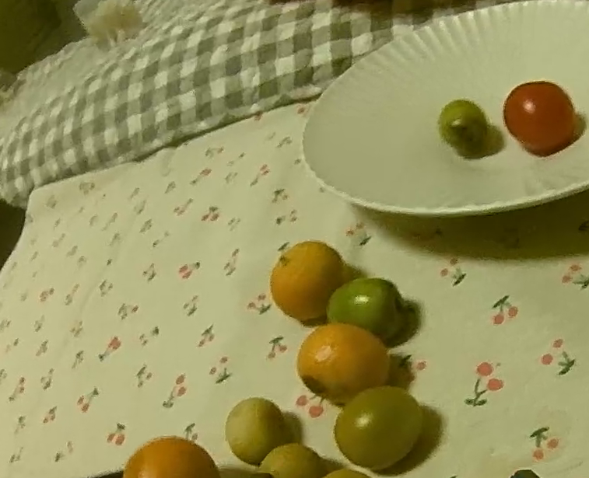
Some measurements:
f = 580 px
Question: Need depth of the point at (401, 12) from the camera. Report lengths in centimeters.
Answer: About 39.8 centimeters

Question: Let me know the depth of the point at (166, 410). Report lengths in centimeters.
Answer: About 26.9 centimeters

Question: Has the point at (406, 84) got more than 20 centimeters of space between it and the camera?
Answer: Yep

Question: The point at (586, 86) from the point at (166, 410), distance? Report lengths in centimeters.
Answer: About 27.8 centimeters

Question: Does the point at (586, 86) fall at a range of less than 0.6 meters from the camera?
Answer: Yep

